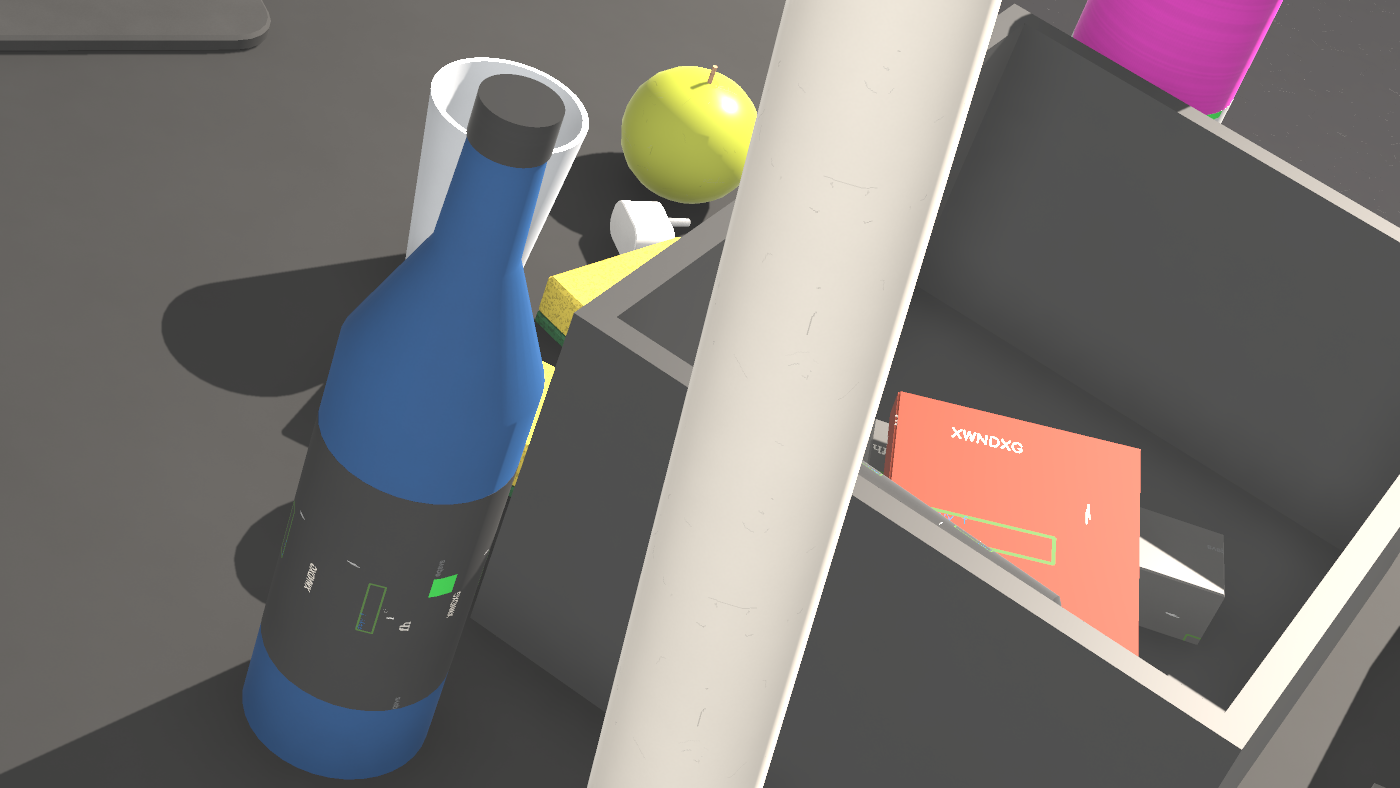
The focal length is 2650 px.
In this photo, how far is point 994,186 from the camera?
1363 mm

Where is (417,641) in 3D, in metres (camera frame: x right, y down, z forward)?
(-0.106, 0.093, 0.998)

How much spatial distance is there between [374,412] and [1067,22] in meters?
2.406

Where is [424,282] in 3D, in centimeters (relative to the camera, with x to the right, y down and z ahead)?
(-9.5, -3.9, 91.7)

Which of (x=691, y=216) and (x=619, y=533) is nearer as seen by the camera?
(x=619, y=533)

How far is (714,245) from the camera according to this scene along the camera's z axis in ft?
3.571

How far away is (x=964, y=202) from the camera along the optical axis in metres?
1.377

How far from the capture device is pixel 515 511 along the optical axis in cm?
108.8

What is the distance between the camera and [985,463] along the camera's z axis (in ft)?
3.979

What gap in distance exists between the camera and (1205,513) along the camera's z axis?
133.5cm

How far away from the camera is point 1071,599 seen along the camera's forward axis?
116.5cm

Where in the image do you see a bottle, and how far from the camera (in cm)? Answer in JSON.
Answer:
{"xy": [409, 466], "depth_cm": 93.7}

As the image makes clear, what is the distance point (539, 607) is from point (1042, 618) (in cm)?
23.4

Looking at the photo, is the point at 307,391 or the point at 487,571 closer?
the point at 487,571

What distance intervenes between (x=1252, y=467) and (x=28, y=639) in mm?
629

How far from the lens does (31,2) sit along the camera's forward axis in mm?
1360
